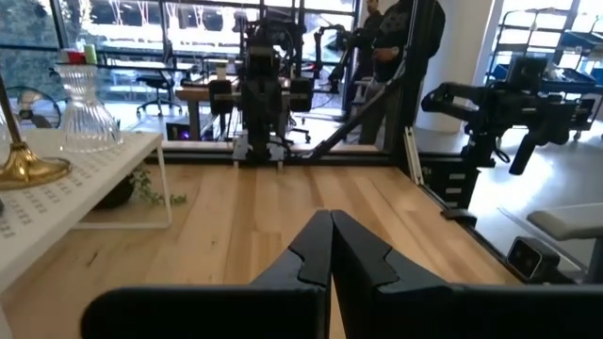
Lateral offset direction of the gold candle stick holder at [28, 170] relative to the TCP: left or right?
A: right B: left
B

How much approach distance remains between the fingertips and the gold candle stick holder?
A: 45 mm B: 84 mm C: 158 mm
C

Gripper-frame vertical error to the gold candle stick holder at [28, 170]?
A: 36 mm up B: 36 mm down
B

